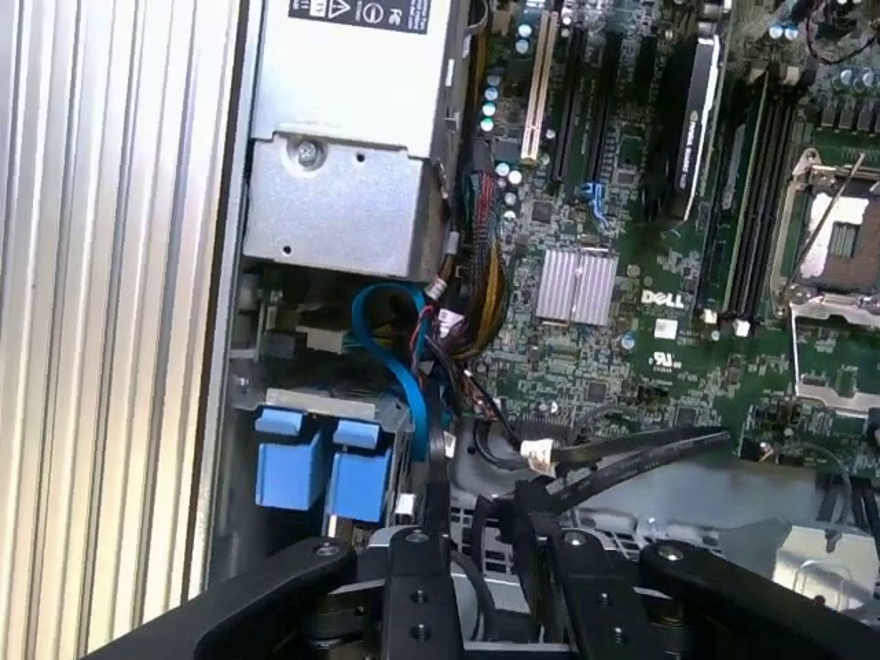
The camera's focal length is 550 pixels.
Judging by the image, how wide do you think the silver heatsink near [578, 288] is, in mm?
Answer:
About 43 mm, judging by the image.
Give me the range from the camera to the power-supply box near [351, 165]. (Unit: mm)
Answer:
The camera is 196 mm from the power-supply box near [351, 165].
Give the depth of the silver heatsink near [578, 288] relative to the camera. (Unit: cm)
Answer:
32.7 cm or so.
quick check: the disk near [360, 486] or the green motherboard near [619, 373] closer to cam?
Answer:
The disk is nearer.
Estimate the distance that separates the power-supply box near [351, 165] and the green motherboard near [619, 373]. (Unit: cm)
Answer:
22.0 cm
